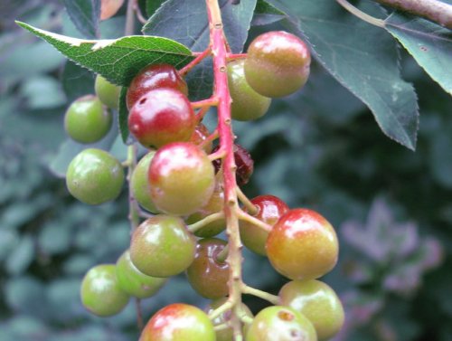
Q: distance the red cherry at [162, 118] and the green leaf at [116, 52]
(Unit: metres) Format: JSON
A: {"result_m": 0.017}
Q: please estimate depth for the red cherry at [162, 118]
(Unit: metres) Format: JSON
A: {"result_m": 0.114}
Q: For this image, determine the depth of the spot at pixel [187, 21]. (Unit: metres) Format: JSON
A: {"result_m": 0.141}
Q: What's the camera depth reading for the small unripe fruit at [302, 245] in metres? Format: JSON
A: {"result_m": 0.113}
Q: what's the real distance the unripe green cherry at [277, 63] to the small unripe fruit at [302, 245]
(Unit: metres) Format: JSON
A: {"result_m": 0.024}
